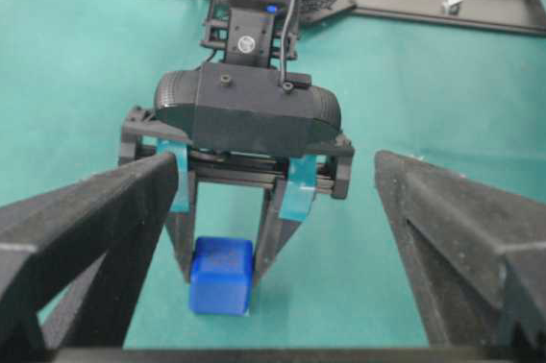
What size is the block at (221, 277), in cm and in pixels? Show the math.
Actual span: about 5.5 cm
Opposite edges: (220, 314), (223, 237)
Span in pixels = sqrt((223 - 220)^2 + (314 - 237)^2) = 77 px
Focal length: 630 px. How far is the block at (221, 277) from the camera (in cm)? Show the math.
Distance = focal length * actual span / span in pixels = 630 * 5.5 / 77 = 45.0 cm
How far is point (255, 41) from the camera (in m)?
0.327
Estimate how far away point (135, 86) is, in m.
0.619
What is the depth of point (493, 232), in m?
0.087
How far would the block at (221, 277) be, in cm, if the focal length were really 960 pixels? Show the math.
Distance = focal length * actual span / span in pixels = 960 * 5.5 / 77 = 68.6 cm
